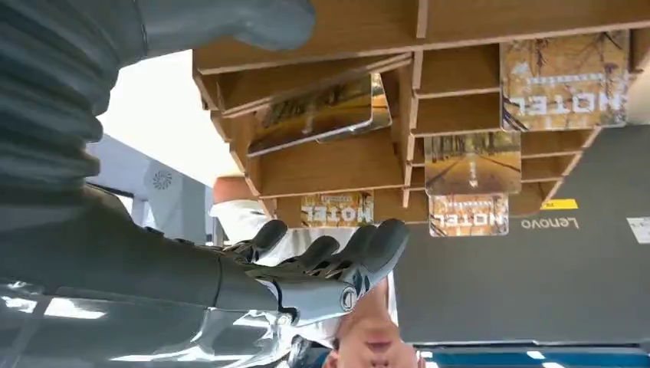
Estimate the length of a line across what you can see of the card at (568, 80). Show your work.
Actual size ~ 5.5 cm
Opposite edges: (502, 82), (629, 79)
Size in the image = sqrt((629 - 502)**2 + (82 - 79)**2) = 127 px
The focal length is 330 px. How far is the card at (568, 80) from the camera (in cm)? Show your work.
Distance from the camera = focal length * actual size / size in the image = 330 * 5.5 / 127 = 14.3 cm
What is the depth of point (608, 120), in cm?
15.0
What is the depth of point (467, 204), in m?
0.23
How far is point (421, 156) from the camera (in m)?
0.20
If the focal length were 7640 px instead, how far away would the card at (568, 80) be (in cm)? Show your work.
Distance from the camera = focal length * actual size / size in the image = 7640 * 5.5 / 127 = 330.9 cm
